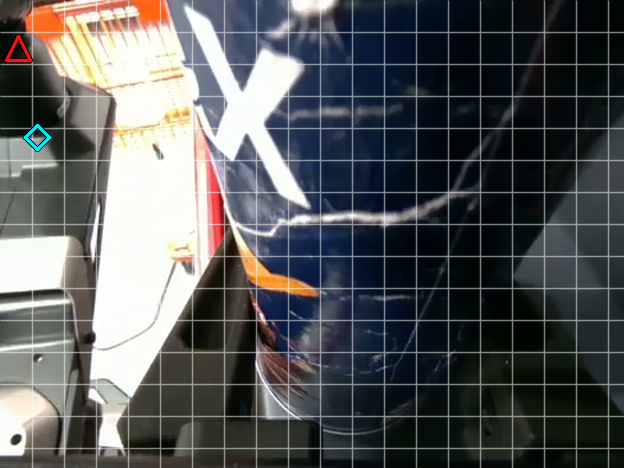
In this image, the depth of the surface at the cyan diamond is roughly 39.6 cm.
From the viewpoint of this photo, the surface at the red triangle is 36.4 cm away.
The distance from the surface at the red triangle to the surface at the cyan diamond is 7.6 cm.
